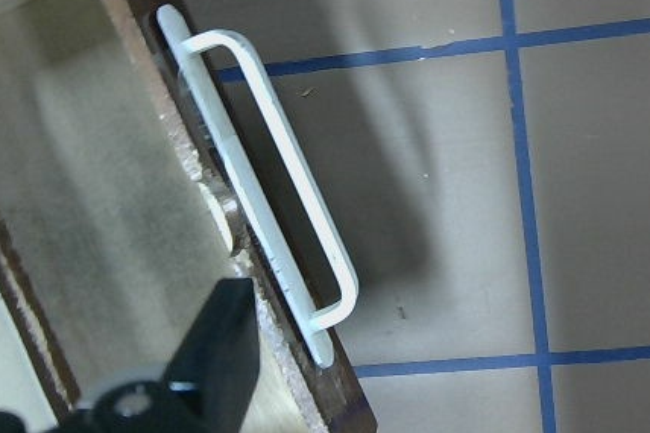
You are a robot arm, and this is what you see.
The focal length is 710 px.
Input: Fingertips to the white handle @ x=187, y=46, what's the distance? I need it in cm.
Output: The gap is 24.6 cm.
